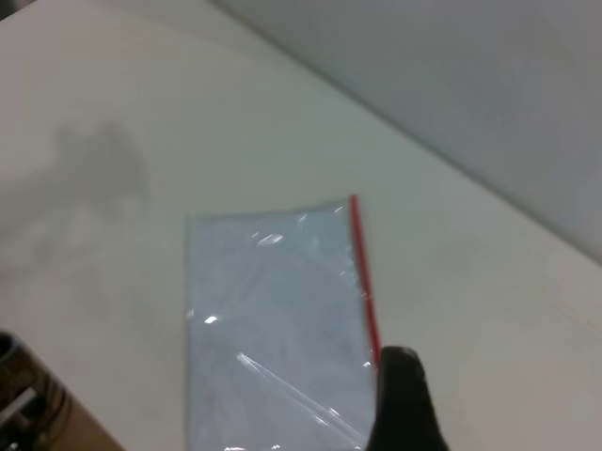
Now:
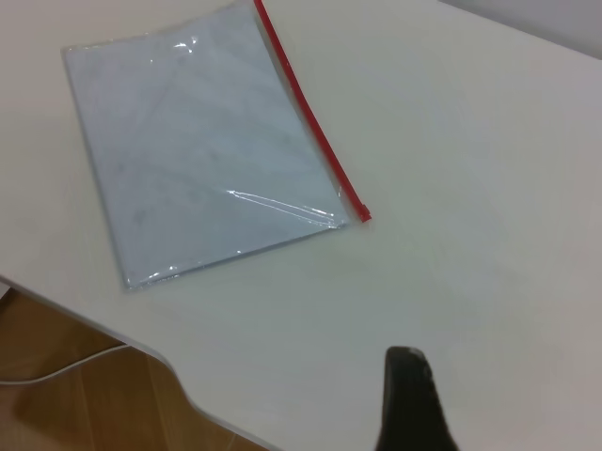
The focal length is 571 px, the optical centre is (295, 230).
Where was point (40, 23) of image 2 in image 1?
[173, 195]
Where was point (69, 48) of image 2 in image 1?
[189, 225]
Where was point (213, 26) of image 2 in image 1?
[310, 222]
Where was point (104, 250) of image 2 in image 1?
[173, 433]
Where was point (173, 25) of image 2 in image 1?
[278, 215]
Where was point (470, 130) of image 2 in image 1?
[515, 383]
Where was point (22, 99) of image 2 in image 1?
[143, 269]
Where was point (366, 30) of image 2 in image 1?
[446, 250]
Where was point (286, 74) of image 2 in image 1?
[361, 286]
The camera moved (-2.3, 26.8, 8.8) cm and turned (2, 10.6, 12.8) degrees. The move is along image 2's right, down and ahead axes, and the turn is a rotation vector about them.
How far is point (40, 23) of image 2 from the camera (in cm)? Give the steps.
Match in image 1: (173, 195)
Lens distortion: small
Without the rotation = (173, 195) rotated by (-2, -10.6, -12.8) degrees = (55, 255)
Disparity in y = 255 - 23 = 232 px
Pixels from centre = 255 - 230 = 25 px
Depth = (focal length · move down - pixels from centre · move ahead) / disparity = (571 · 26.8 - 25 · 8.8) / 232 = (15302.8 - 220) / 232 = 15082.8 / 232 = 65.0 cm
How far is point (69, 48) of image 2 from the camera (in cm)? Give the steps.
Match in image 1: (189, 225)
Lens distortion: small
Without the rotation = (189, 225) rotated by (-2, -10.6, -12.8) degrees = (79, 282)
Disparity in y = 282 - 48 = 234 px
Pixels from centre = 282 - 230 = 52 px
Depth = (focal length · move down - pixels from centre · move ahead) / disparity = (571 · 26.8 - 52 · 8.8) / 234 = (15302.8 - 457.6) / 234 = 14845.2 / 234 = 63.4 cm
